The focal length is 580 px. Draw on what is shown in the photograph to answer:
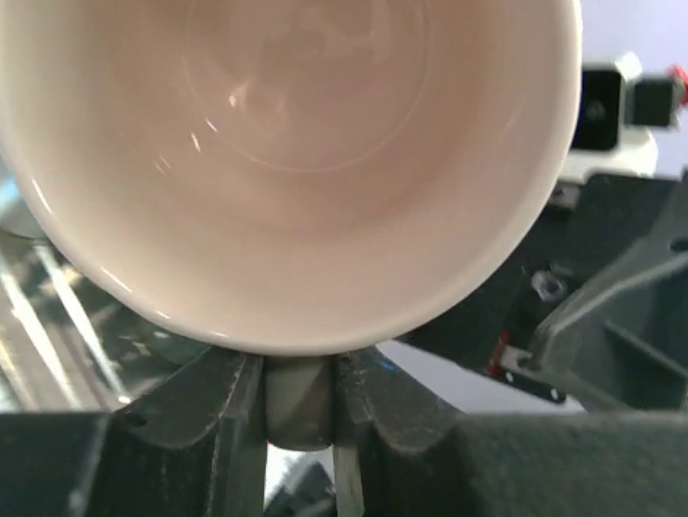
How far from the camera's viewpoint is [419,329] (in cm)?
26.8

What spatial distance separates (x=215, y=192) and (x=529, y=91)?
6.7 centimetres

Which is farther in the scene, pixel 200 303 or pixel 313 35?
pixel 313 35

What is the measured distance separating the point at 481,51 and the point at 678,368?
0.473 ft

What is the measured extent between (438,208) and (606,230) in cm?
15.2

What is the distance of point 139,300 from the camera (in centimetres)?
9.5

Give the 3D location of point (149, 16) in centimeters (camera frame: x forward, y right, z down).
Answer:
(11.2, -3.9, -4.9)

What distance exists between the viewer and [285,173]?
5.30 inches

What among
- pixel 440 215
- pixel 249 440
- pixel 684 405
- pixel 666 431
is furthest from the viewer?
pixel 684 405

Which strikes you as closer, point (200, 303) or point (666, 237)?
point (200, 303)

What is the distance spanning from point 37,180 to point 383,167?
7.5 centimetres

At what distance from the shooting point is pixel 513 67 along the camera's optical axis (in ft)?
0.347

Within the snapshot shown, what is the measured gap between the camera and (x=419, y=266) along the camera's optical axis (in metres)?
0.110

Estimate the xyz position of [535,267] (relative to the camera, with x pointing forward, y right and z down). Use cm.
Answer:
(25.6, 8.3, 0.4)

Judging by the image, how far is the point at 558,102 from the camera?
0.097 meters

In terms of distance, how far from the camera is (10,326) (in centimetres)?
40.6

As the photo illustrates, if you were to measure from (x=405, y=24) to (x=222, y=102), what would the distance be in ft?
0.149

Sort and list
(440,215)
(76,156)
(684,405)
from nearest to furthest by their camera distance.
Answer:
(76,156), (440,215), (684,405)

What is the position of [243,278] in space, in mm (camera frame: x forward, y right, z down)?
(110, -20, 4)

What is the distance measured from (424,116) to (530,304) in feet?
0.481

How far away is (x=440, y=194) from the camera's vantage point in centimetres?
12.1

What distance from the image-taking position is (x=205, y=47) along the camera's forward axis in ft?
0.411
